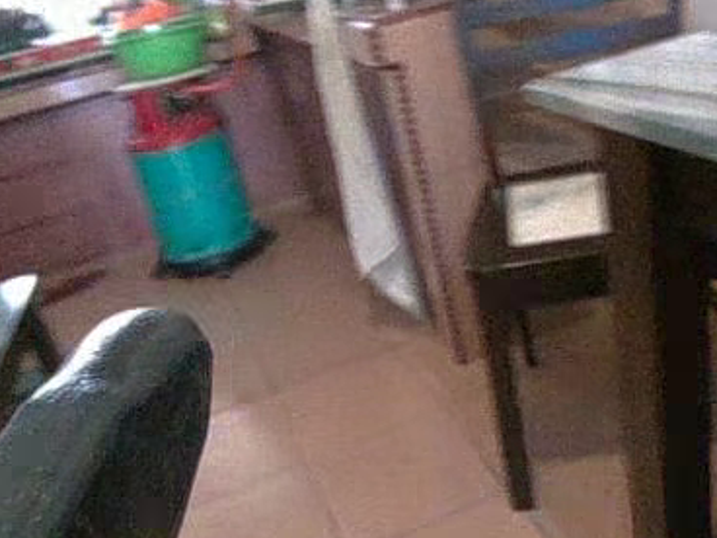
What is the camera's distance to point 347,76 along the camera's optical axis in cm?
147.3

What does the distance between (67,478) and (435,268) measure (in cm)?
138.3

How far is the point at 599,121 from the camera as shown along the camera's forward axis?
1.921ft

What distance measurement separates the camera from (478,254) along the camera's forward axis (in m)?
1.01

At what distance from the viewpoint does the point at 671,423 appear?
0.68 m

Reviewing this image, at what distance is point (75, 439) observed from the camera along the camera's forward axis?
0.07 metres

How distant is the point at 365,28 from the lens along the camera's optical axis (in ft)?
4.28

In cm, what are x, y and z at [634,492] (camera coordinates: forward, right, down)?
(77.1, 27.9, 22.5)

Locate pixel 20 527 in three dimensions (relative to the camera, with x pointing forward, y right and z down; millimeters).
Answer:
(61, -26, 20)

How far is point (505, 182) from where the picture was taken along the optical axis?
121.0 centimetres

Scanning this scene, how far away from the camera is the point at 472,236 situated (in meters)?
1.07

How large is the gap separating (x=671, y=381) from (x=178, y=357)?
641 mm

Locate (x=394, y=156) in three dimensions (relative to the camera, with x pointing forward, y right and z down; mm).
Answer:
(1445, 68, -201)

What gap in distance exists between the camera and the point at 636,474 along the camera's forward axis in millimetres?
756
